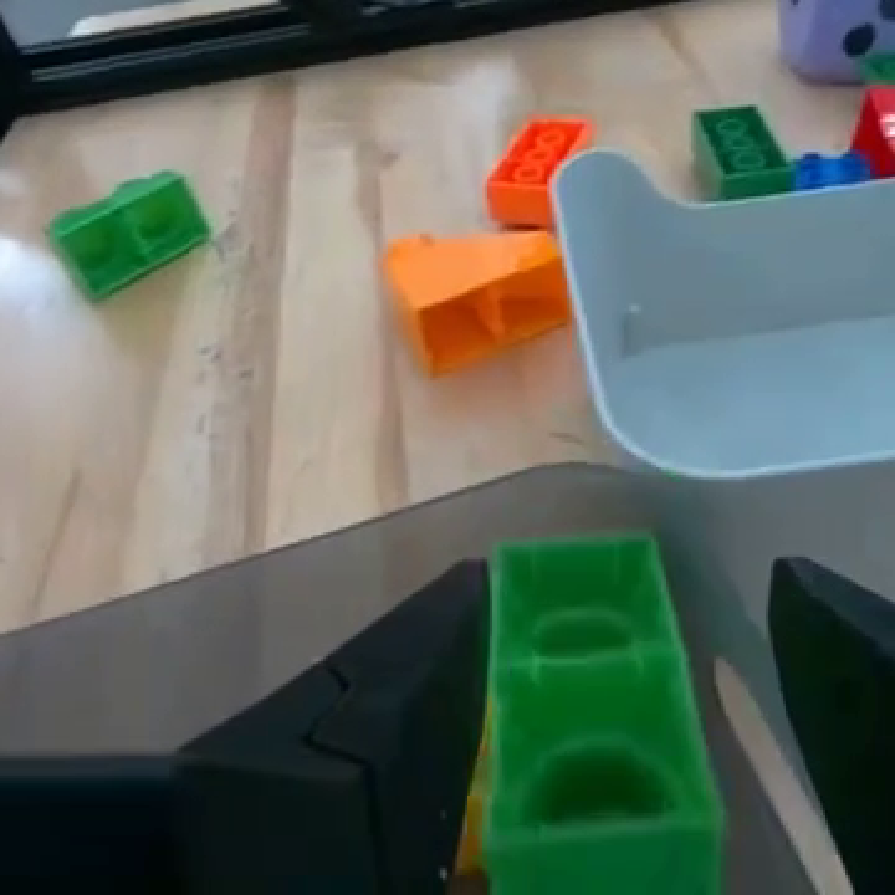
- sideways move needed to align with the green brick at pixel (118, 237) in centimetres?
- Roughly 20.5 cm to the left for the green brick at pixel (118, 237).
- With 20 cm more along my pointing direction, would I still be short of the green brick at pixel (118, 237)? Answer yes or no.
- Yes.
